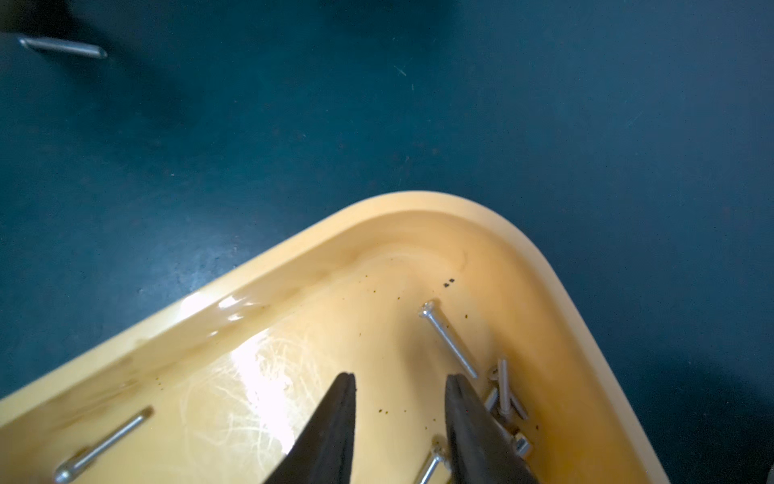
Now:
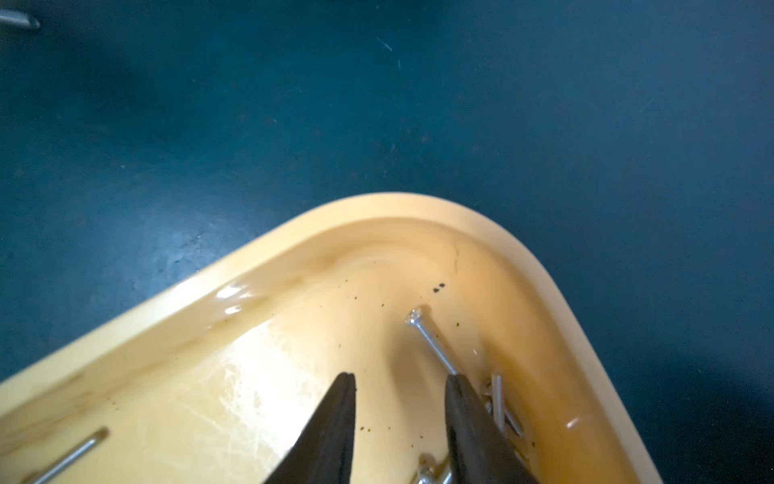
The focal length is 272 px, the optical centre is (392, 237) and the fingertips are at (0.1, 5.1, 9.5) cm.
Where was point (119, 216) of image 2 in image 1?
[167, 218]
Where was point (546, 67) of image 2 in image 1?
[543, 87]
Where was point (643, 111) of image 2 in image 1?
[631, 125]
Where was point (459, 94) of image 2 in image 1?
[465, 111]
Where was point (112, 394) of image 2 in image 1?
[159, 374]
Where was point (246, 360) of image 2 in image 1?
[277, 346]
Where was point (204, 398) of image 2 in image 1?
[239, 381]
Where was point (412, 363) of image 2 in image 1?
[424, 352]
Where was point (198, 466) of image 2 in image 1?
[233, 444]
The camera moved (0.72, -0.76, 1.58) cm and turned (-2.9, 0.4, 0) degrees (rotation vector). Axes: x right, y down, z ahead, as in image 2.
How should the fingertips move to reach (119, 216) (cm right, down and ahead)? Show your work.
In image 1: (167, 218)
Lens distortion: small
With the camera's turn undone = (167, 218) rotated by (2.9, -0.4, 0) degrees = (163, 204)
Parallax in x = 163 - 119 = 44 px
Pixels from centre = 163 - 392 = -229 px
Depth = (focal length · move right - pixels from centre · move ahead) / parallax = (272 · 0.72 - (-229) · 1.58) / 44 = (195.84 - (-361.82)) / 44 = 557.66 / 44 = 12.7 cm
Right of the camera = (x - centre x) · depth / focal length = (119 - 392) · 12.7 / 272 = -12.7 cm
Down from the camera = (y - centre y) · depth / focal length = (216 - 237) · 12.7 / 272 = -1.0 cm
Offset = (right, down, depth) - fingertips = (-12.7, -1.0, 12.7) - (0.1, 5.1, 9.5) = (-12.8, -6.1, 3.2) cm
Between the fingers? no
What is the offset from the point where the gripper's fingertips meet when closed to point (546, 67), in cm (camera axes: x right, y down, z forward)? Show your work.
In image 1: (543, 87)
Lens distortion: small
With the camera's turn undone = (543, 87) rotated by (2.9, -0.4, 0) degrees = (545, 69)
Parallax in y = 69 - 67 = 2 px, too small to triangulate
Depth by eye ≈ 15.3 cm
Right of the camera ≈ 8.6 cm
Down from the camera ≈ -8.9 cm
Offset = (right, down, depth) - fingertips = (8.6, -8.9, 15.3) - (0.1, 5.1, 9.5) = (8.5, -14.0, 5.8) cm
Between the fingers? no
